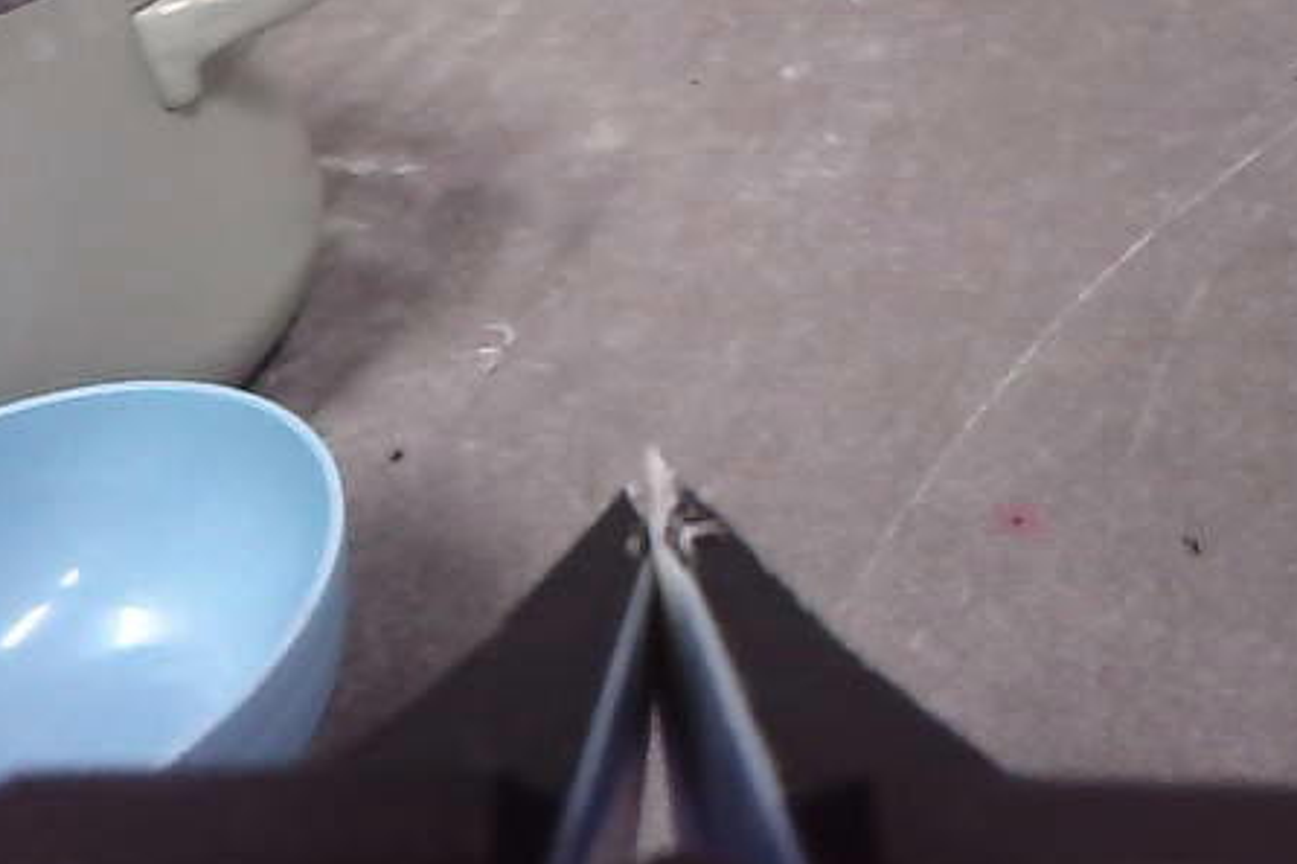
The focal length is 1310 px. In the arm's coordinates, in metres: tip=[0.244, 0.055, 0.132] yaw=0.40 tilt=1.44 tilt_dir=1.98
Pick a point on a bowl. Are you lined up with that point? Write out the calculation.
Bowl: pixel (30, 603)
Spot straight below the gripper: below the picture
Offset right in the picture ≈ -0.144 m
Offset up in the picture ≈ 0.110 m
Picture right, in the arm's axes = (cos(yaw), sin(yaw)) = (cos(0.40), sin(0.40)) = (0.921, 0.389)
Picture up, in the arm's axes = (-sin(yaw), cos(yaw)) = (-0.389, 0.921)
Move = offset right × picture right + offset up × picture up = -0.144 × (0.921, 0.389) + 0.110 × (-0.389, 0.921) = (-0.175, 0.045) m
New position = tip + move = (0.244, 0.055) + (-0.175, 0.045) = (0.069, 0.100) m
Distance to move = √((-0.175)² + 0.045²) = 0.181 m
Lined up (within 0.02 m)? 0.181 ≥ 0.02, so no
